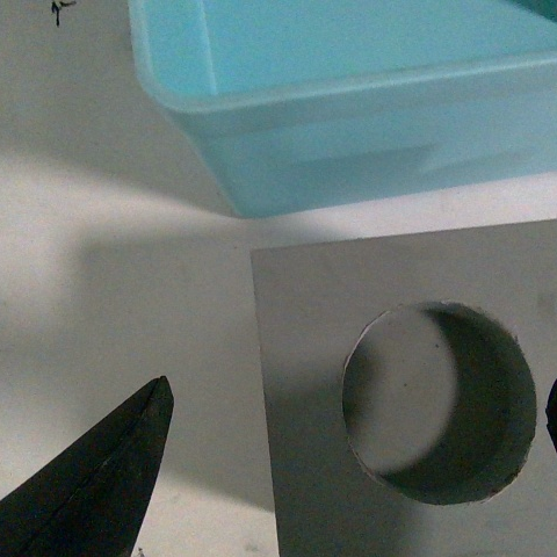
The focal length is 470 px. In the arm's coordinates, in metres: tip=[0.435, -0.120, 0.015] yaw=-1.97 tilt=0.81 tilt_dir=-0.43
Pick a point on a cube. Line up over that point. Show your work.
Cube: at (322, 338)
Spot straight below the gripper: (340, 388)
Offset right in the picture ≈ -0.004 m
Offset up in the picture ≈ 0.012 m
Picture right, in the arm's axes = (cos(yaw), sin(yaw)) = (cos(-1.97), sin(-1.97)) = (-0.389, -0.921)
Picture up, in the arm's axes = (-sin(yaw), cos(yaw)) = (0.921, -0.389)
Move = offset right × picture right + offset up × picture up = -0.004 × (-0.389, -0.921) + 0.012 × (0.921, -0.389) = (0.013, -0.001) m
Goal = tip + move = (0.435, -0.120) + (0.013, -0.001) = (0.448, -0.121) m
Distance to move = √(0.013² + (-0.001)²) = 0.013 m
Lined up before moving (within 0.02 m)? 0.013 < 0.02, so yes
